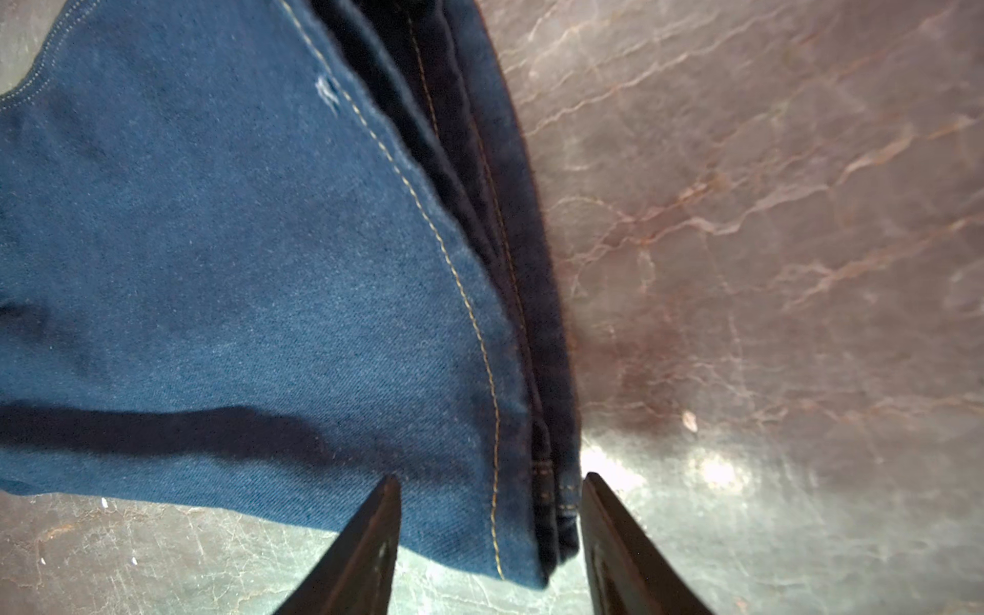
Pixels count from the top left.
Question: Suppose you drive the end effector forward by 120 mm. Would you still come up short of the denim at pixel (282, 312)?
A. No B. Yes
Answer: A. No

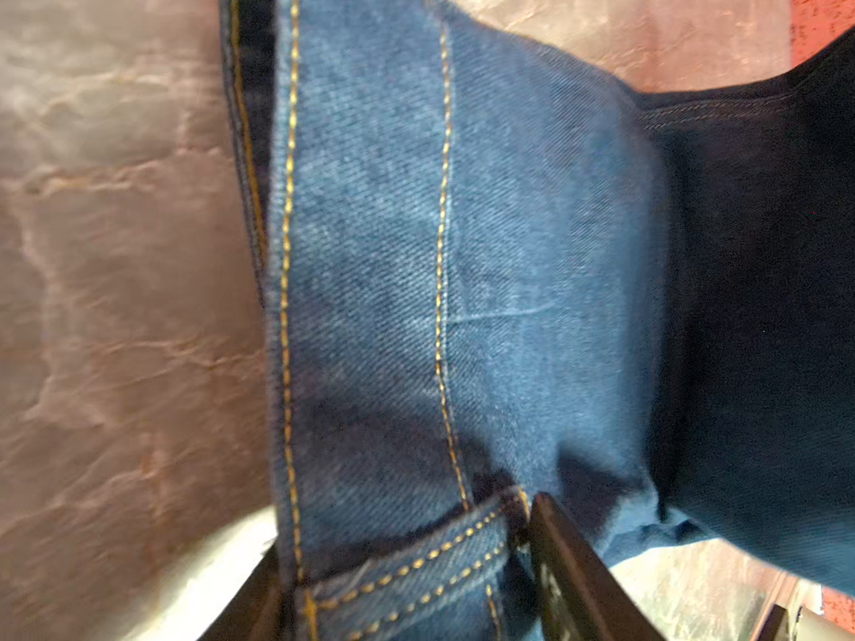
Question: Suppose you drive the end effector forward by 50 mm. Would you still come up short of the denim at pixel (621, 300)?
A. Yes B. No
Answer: A. Yes

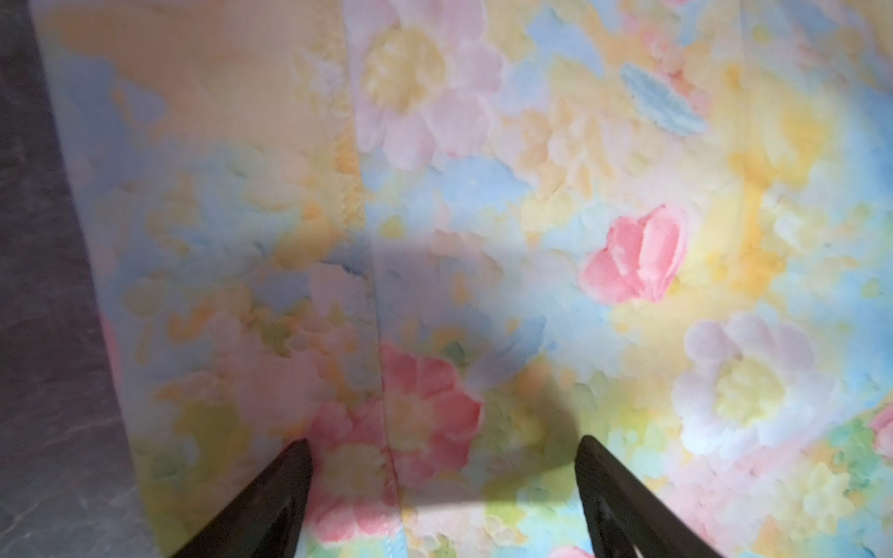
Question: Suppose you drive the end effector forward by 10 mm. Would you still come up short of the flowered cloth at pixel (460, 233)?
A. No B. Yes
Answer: B. Yes

